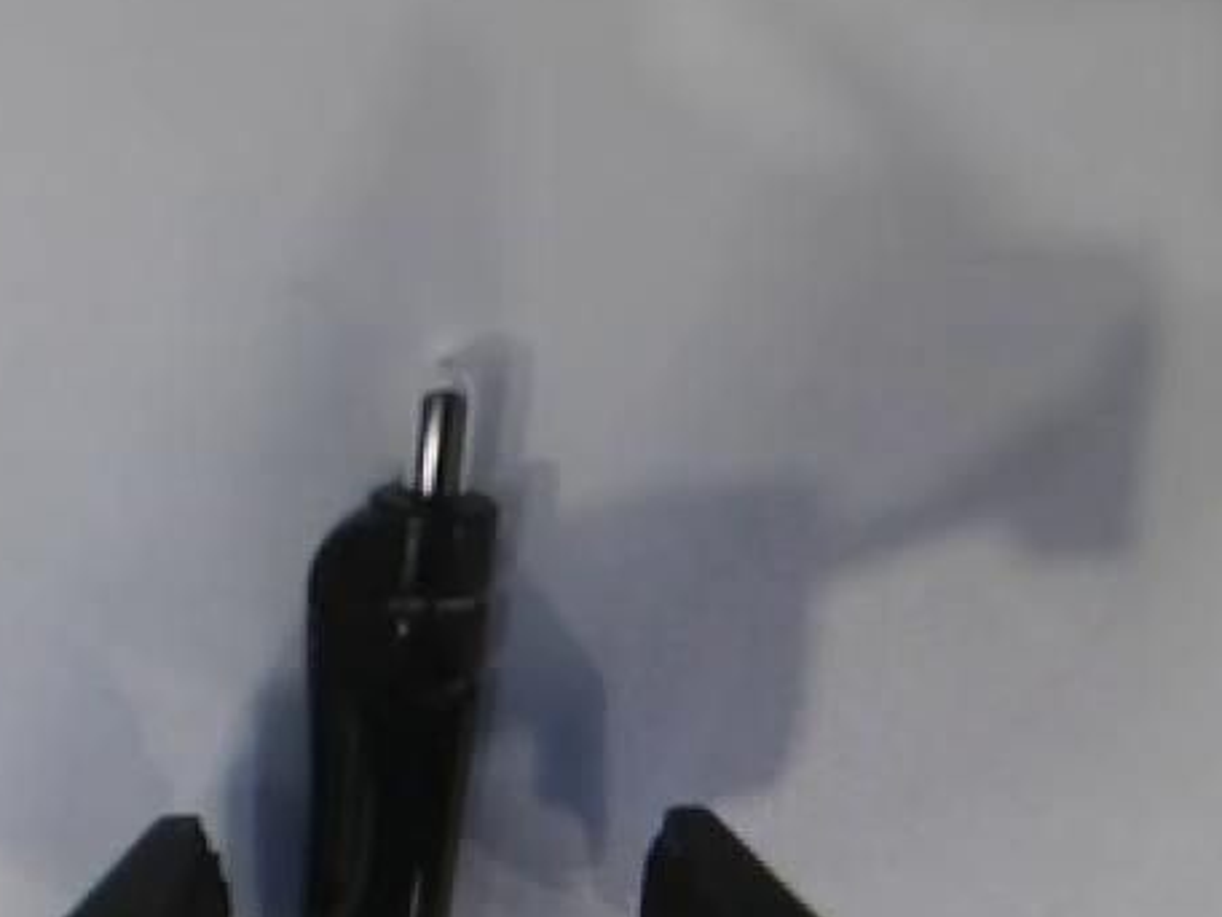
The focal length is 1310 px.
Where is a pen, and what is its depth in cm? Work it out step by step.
Pixel: (397, 596)
Edge pixels: (312, 823), (459, 834)
Size in the image = √((459 - 312)² + (834 - 823)²) = 147 px
True size ≈ 1.3 cm
Depth = focal length · true size / size in the image = 1310 · 1.3 / 147 = 11.6 cm
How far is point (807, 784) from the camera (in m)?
0.13
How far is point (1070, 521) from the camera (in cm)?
12.1
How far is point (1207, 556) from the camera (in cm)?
12.2
